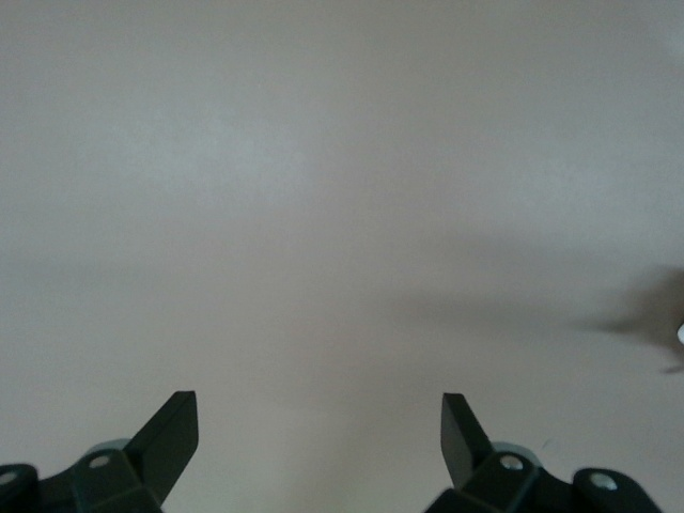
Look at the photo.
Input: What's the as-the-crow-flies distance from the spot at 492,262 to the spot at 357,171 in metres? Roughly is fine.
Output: 0.23 meters
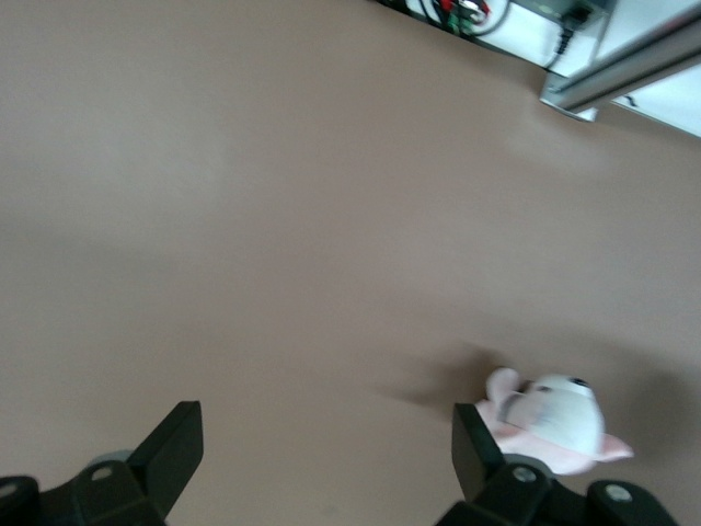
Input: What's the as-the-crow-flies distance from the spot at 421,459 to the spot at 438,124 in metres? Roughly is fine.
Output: 0.47 meters
